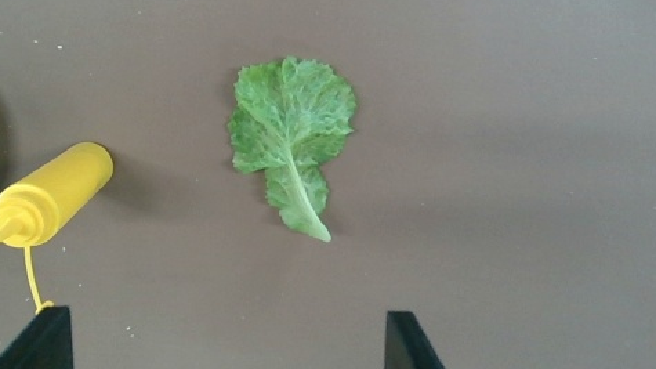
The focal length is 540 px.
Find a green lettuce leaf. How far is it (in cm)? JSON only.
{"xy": [287, 125], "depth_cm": 48.3}
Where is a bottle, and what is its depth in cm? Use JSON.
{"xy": [33, 207], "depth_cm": 37.0}
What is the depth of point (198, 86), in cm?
49.9
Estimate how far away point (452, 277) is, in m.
0.537
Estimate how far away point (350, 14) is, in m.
0.482
